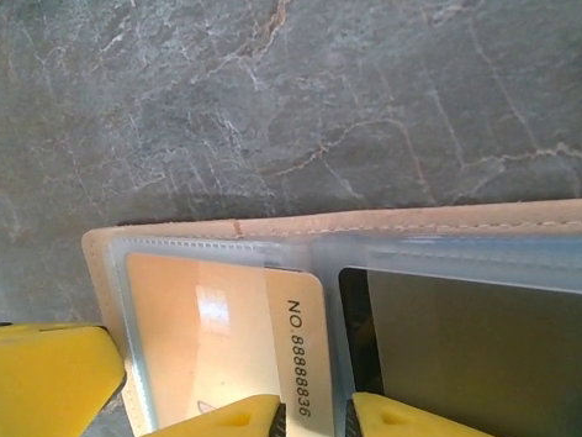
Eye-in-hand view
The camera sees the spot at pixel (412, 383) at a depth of 9 cm.
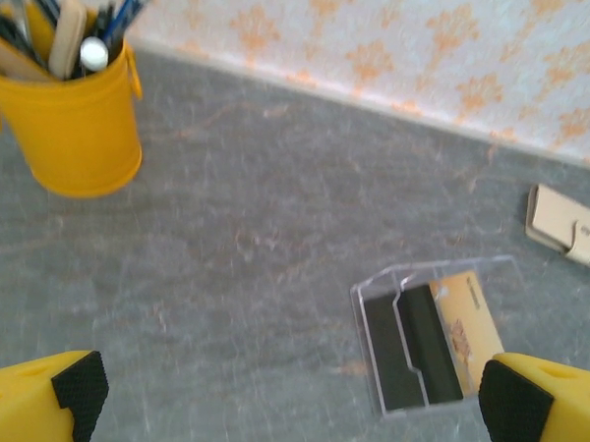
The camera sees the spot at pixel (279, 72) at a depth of 49 cm.
